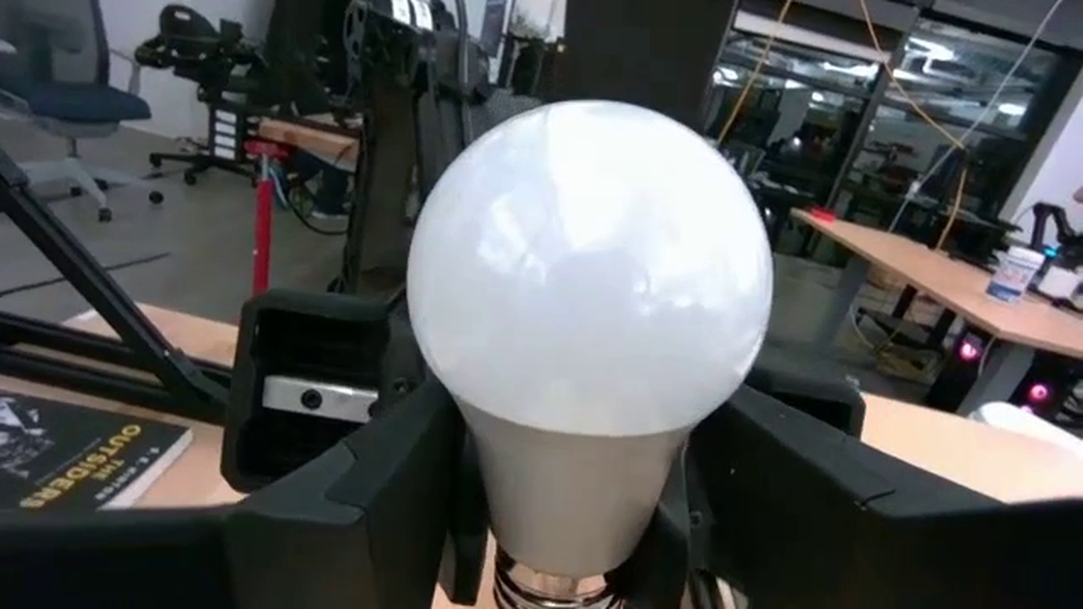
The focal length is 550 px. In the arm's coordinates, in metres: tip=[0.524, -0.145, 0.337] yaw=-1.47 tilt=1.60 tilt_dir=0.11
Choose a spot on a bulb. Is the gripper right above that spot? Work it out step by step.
Bulb: at (588, 276)
Spot straight below the gripper: below the image
Gap right in the image ≈ -0.015 m
Gap up in the image ≈ -0.036 m (measured parallel to the ground, though from here the point appears above the landing spot)
Image right, in the arm's axes = (cos(yaw), sin(yaw)) = (cos(-1.47), sin(-1.47)) = (0.101, -0.995)
Image up, in the arm's axes = (-sin(yaw), cos(yaw)) = (0.995, 0.101)
Move = gap right · image right + gap up · image up = -0.015 · (0.101, -0.995) + (-0.036) · (0.995, 0.101) = (-0.037, 0.011) m
New position = tip + move = (0.524, -0.145) + (-0.037, 0.011) = (0.487, -0.134) m
Length of the move = √((-0.037)² + 0.011²) = 0.039 m
Lined up (within 0.02 m)? 0.039 ≥ 0.02, so no
